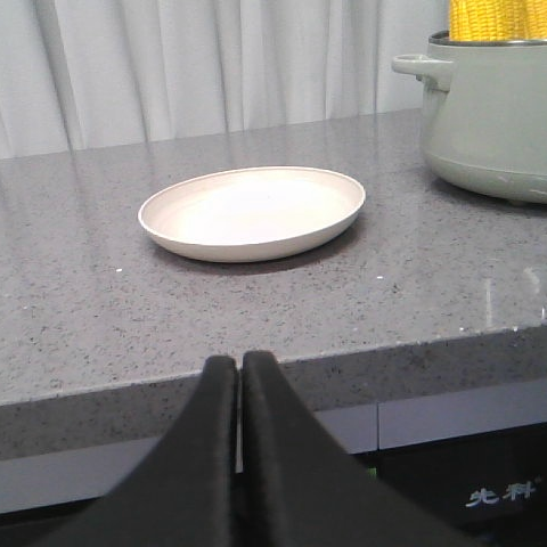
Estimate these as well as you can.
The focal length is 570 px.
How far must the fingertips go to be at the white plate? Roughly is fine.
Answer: 413 millimetres
